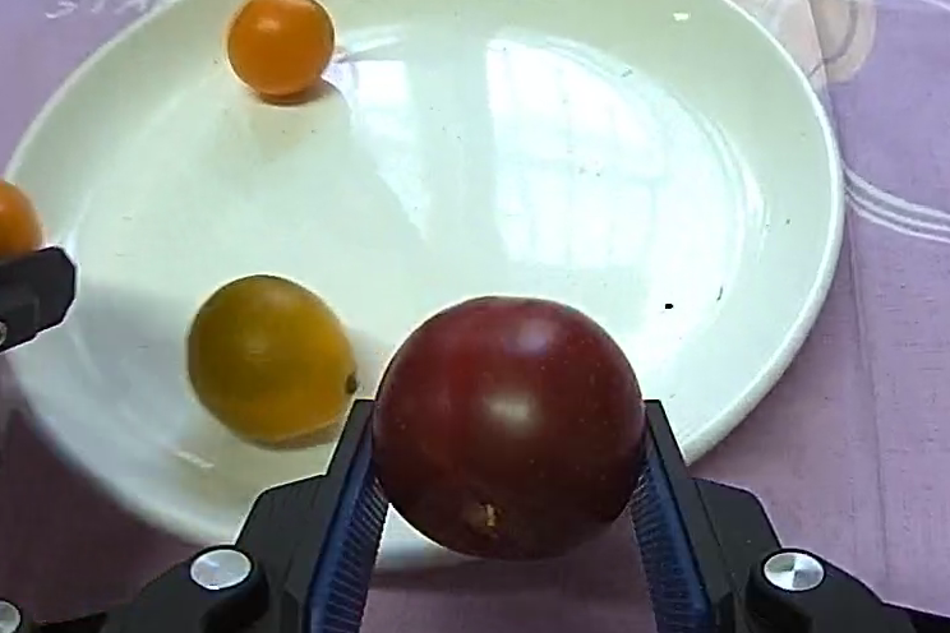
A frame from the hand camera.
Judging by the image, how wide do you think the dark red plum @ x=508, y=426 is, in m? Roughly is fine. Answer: 0.04 metres
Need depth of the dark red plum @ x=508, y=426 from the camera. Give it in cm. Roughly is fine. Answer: 10 centimetres
